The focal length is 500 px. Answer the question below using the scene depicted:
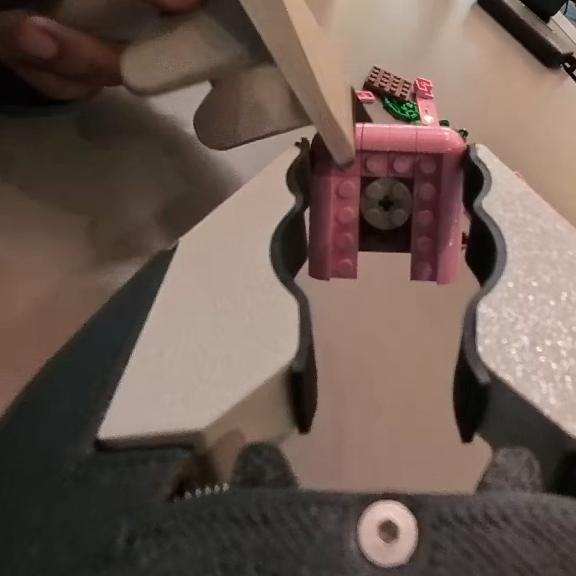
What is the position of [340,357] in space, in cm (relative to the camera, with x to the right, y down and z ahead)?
(2.4, 2.5, 20.6)

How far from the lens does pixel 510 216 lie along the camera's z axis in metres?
0.09

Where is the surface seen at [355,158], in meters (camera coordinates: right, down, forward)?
(0.021, -0.039, 0.141)

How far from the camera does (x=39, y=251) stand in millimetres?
189

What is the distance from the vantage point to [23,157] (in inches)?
8.06

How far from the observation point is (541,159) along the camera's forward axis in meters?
0.36

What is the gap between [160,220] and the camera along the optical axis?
0.21m

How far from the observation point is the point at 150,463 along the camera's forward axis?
2.74 inches

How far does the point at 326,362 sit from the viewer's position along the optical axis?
0.664 feet

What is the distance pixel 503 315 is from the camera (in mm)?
76

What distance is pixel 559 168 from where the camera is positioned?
1.194ft

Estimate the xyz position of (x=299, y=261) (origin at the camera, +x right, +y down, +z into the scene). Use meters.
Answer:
(0.004, -0.007, 0.110)
